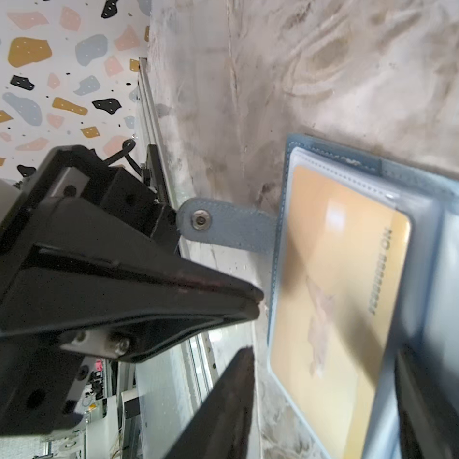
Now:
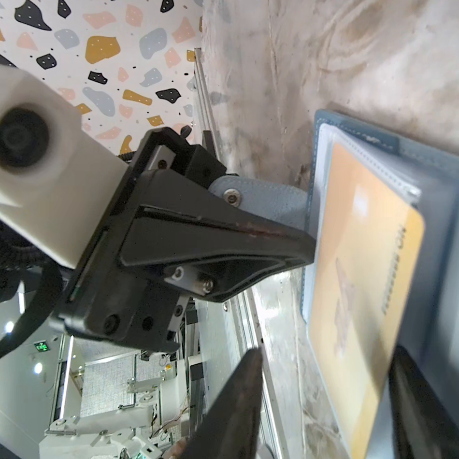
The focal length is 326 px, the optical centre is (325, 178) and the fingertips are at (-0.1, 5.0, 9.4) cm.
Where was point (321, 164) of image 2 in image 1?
[288, 184]
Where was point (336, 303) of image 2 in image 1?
[309, 320]
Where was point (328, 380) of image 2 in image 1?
[300, 400]
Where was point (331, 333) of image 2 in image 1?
[305, 352]
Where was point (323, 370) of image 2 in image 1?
[292, 391]
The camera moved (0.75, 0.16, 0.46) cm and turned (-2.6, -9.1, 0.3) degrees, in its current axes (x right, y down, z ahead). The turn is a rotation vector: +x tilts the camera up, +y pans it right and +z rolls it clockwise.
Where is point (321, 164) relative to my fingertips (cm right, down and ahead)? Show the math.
Same point in image 1: (288, 184)
Lens distortion: small
Without the rotation = (288, 184) rotated by (2.6, 9.1, -0.3) degrees = (340, 169)
Parallax in x = 340 - 321 = 19 px
Pixels from centre = 340 - 325 = 15 px
Depth = (focal length × move right - pixels from centre × move ahead) / parallax = (326 × 0.75 - 15 × 0.46) / 19 = (244.5 - 6.9) / 19 = 237.6 / 19 = 12.5 cm
Right of the camera = (x - centre x) × depth / focal length = (321 - 325) × 12.5 / 326 = -0.2 cm
Down from the camera = (y - centre y) × depth / focal length = (164 - 178) × 12.5 / 326 = -0.5 cm
From the fingertips = (right, down, depth) - fingertips = (-0.2, -0.5, 12.5) - (-0.1, 5.0, 9.4) = (-0.1, -5.5, 3.1) cm
Is that point where the fingertips would close? no
